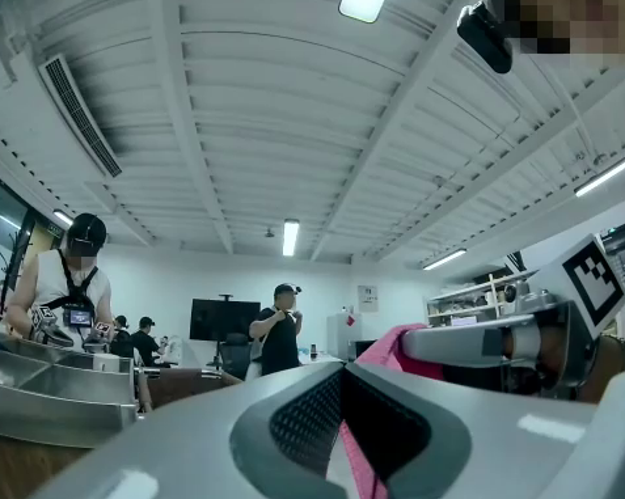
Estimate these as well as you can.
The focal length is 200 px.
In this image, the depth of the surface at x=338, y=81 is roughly 169.3 centimeters.
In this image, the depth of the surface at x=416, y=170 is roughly 260.4 centimeters.
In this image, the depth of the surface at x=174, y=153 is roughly 241.2 centimeters.
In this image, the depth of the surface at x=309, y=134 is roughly 226.8 centimeters.
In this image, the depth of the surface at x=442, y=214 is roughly 324.9 centimeters.
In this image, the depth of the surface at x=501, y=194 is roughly 264.0 centimeters.
